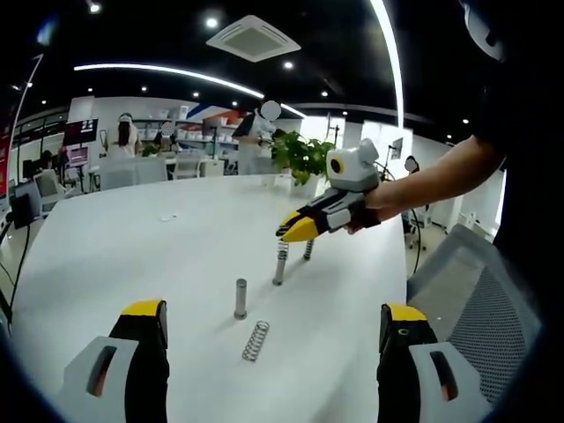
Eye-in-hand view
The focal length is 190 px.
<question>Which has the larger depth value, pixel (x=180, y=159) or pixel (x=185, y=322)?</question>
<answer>Pixel (x=180, y=159).</answer>
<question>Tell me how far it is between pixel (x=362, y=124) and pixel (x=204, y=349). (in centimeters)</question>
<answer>Approx. 574.5 centimetres.</answer>
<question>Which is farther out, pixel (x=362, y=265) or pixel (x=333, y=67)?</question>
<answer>Pixel (x=333, y=67).</answer>
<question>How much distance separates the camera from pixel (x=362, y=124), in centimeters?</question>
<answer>Approx. 448.5 centimetres.</answer>
